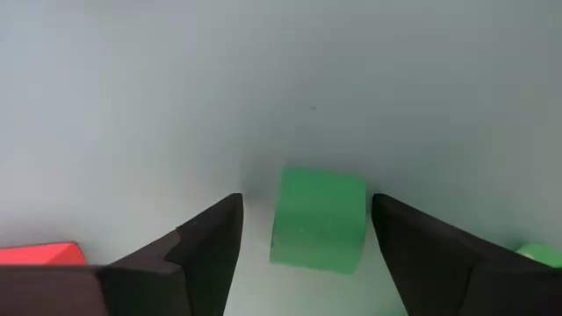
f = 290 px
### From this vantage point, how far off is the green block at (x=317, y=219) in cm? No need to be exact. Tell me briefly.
Close to 9 cm.

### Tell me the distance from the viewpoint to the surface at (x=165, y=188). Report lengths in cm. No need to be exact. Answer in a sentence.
That's 11 cm.

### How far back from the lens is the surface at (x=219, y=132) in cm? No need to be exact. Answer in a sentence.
That's 10 cm.

